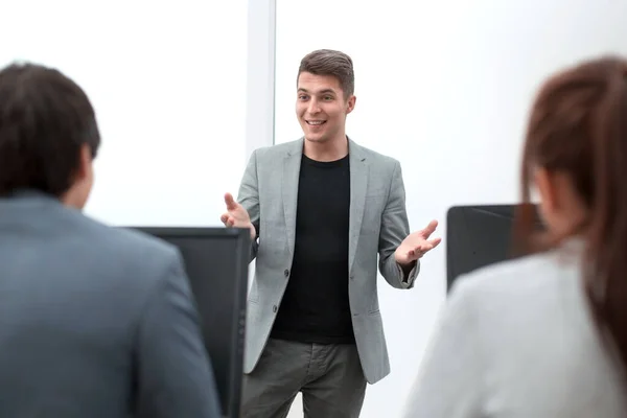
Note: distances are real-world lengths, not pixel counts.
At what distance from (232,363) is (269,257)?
0.98 m

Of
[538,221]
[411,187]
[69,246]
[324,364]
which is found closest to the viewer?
[69,246]

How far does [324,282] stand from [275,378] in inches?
12.4

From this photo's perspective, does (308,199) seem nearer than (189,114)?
Yes

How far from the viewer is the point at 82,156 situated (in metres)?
1.16

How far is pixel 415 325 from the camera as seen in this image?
11.5ft

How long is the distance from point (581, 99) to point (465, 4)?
101 inches

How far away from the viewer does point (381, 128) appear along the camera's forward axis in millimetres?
3676

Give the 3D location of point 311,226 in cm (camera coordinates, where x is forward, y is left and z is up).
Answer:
(240, 0, -5)

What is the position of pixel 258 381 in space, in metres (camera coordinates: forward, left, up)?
(2.36, 0.16, -0.51)

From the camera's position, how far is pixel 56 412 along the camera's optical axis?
1.06m

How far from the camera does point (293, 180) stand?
2.45 meters

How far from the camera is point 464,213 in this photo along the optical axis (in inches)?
58.4

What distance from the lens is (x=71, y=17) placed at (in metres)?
4.17

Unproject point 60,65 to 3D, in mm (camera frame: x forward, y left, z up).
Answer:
(4160, 1312, 744)

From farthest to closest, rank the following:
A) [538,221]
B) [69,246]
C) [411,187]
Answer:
1. [411,187]
2. [538,221]
3. [69,246]

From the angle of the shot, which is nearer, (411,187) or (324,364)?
(324,364)

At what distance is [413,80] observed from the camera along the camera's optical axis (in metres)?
3.55

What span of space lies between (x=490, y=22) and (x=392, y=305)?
4.25 feet

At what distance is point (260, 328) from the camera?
2.36m

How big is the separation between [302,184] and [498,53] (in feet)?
3.89

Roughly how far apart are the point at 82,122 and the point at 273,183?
1.32m

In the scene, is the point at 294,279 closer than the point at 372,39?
Yes
